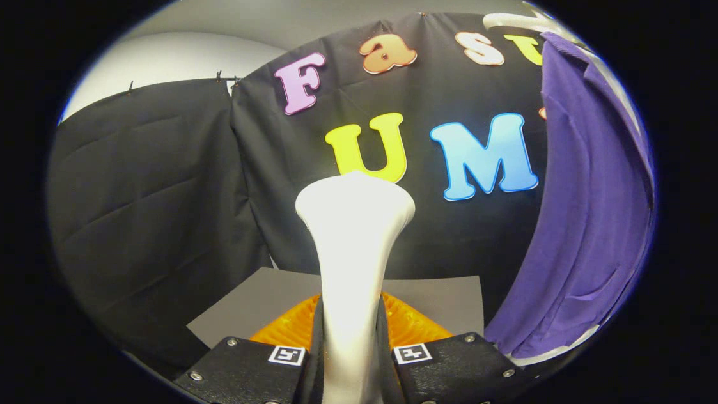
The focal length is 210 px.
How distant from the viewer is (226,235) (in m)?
0.839

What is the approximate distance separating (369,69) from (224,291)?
52.47 inches

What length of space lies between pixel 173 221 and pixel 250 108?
726mm

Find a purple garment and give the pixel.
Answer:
(585, 223)

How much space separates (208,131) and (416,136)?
3.161 ft

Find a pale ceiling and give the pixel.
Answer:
[329, 6]

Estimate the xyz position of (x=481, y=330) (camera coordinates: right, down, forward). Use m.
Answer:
(0.174, 0.201, 0.198)

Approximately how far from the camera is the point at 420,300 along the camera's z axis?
0.992ft

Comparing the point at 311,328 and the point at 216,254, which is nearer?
the point at 311,328

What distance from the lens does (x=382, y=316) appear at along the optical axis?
0.105 m

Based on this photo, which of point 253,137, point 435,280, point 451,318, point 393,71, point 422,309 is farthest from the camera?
point 253,137

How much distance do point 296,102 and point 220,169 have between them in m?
0.513

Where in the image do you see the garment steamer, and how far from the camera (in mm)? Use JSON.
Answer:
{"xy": [353, 248], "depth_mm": 125}

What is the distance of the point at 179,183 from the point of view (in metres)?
0.667

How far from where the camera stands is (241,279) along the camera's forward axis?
0.853 m

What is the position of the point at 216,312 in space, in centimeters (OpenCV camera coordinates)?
(-32.3, 29.2, 33.0)

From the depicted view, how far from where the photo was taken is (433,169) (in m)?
0.721

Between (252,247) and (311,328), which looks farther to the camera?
(252,247)

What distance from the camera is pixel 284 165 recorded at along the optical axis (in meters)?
0.894

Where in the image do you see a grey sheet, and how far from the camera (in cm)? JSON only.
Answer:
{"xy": [438, 300], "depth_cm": 29.0}

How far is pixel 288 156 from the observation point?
87.1cm
